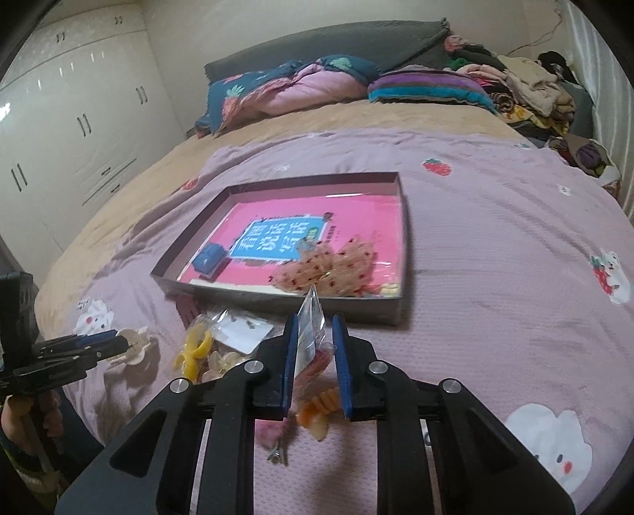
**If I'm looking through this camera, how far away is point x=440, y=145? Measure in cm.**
45.0

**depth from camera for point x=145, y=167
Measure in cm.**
193.1

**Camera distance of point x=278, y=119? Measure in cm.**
106.5

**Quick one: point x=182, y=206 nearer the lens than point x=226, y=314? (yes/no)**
no

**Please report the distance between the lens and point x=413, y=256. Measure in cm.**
24.8

